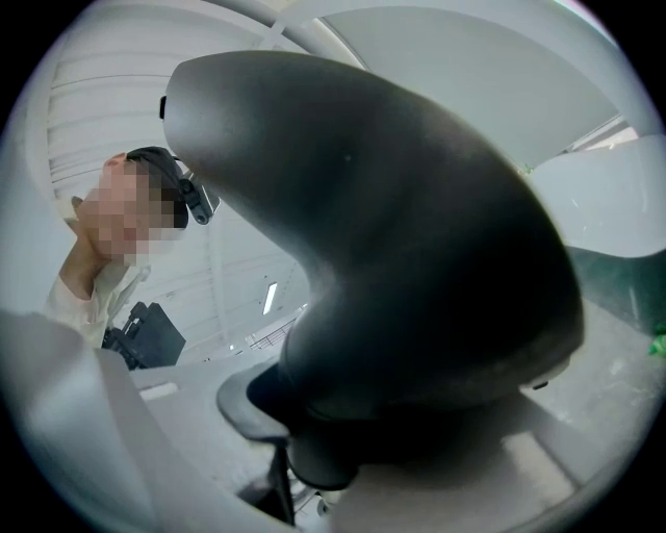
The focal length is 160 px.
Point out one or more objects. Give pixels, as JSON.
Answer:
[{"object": "black floor nozzle", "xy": [416, 250]}]

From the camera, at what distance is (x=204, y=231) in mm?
1726

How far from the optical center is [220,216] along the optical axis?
5.559ft

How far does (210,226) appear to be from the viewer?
1.701 meters
